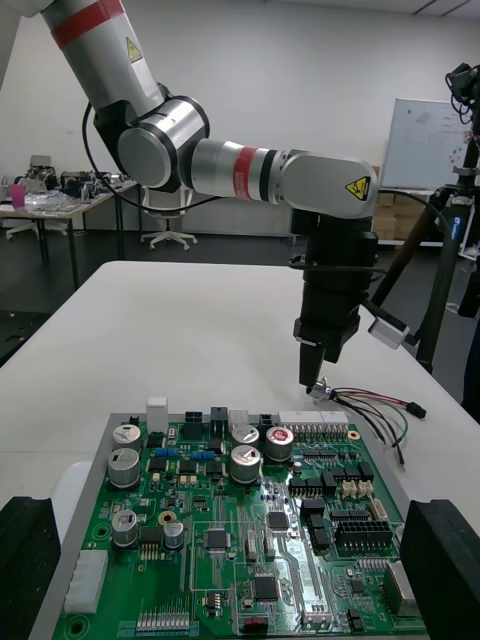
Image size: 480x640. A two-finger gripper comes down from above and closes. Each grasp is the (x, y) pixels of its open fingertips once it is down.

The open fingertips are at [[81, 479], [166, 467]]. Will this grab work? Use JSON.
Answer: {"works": true}

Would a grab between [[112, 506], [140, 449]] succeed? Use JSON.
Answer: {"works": false, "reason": "blocked"}

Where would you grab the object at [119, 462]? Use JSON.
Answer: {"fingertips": [[89, 481], [159, 468]]}

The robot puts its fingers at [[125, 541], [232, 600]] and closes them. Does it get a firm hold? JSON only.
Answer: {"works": false, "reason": "finger_hits_object"}

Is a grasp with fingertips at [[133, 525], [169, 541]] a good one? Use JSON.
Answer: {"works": false, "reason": "too_narrow"}

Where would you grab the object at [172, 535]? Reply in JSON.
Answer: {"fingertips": [[142, 567], [154, 508]]}

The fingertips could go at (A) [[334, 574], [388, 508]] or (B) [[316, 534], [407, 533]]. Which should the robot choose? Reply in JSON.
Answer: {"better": "B", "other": "slips"}

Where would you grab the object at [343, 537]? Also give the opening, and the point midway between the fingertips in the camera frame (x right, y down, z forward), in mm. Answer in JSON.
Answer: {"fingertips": [[307, 540], [416, 531]], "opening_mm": 60, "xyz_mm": [67, 113, 204]}

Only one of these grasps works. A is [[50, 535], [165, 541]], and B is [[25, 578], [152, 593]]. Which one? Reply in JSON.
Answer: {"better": "B", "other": "misses"}

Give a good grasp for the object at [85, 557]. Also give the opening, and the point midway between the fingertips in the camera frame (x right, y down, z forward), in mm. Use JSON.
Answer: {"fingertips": [[49, 584], [128, 587]], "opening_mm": 35, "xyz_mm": [-65, 119, 174]}

